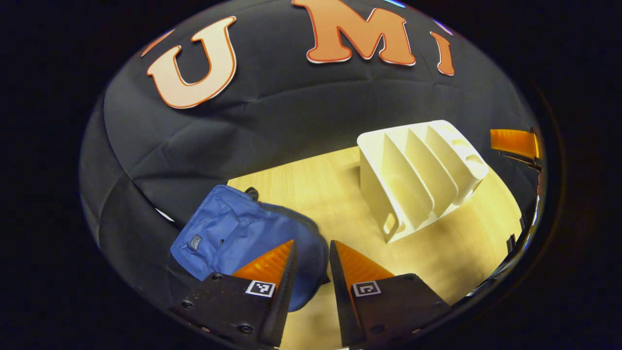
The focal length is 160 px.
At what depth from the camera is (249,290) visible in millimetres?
57

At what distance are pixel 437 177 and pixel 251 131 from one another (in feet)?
1.818

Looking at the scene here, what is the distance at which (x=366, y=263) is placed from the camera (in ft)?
0.312

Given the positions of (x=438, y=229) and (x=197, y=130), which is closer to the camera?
(x=438, y=229)

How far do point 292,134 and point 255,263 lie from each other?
0.466 m

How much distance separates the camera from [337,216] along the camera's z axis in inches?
16.96

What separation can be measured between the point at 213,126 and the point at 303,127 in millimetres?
293

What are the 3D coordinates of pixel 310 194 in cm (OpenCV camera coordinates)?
(-0.2, 5.4, 51.2)

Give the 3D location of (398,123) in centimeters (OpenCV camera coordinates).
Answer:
(35.9, -26.5, 52.9)

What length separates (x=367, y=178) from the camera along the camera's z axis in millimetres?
370

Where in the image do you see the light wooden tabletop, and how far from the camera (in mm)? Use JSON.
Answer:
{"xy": [311, 195], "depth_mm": 510}

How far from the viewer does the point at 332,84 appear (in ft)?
1.170

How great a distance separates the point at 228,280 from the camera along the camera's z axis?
2.44 inches

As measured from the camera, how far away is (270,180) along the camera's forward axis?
0.598 m

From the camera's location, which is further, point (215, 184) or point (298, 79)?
point (215, 184)

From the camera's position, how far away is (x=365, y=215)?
1.355 ft

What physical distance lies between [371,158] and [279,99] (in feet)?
1.052

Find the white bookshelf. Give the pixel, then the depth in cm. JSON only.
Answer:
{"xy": [417, 175], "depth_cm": 27.1}

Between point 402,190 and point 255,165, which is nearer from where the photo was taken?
point 402,190

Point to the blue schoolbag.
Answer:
(229,236)
